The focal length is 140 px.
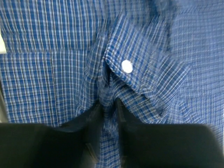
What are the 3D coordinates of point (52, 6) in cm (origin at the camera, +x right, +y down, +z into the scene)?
(-6.7, -8.1, 14.4)

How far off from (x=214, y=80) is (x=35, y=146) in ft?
0.834

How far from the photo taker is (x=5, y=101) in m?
0.152

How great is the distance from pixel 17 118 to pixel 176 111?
20.9cm

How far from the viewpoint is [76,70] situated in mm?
161

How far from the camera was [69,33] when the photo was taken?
15.3cm

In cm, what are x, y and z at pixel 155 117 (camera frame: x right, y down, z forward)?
(4.5, 3.9, 15.3)

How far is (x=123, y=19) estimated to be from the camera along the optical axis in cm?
14.8

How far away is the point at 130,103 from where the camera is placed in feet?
0.509

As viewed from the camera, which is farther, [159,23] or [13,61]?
[159,23]

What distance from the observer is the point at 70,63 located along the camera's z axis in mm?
158

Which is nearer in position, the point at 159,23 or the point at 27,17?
the point at 27,17

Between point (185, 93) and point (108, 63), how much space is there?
139 millimetres

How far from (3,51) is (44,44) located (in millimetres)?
40

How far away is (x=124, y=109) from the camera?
0.347 ft

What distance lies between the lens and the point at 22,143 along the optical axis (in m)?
0.031
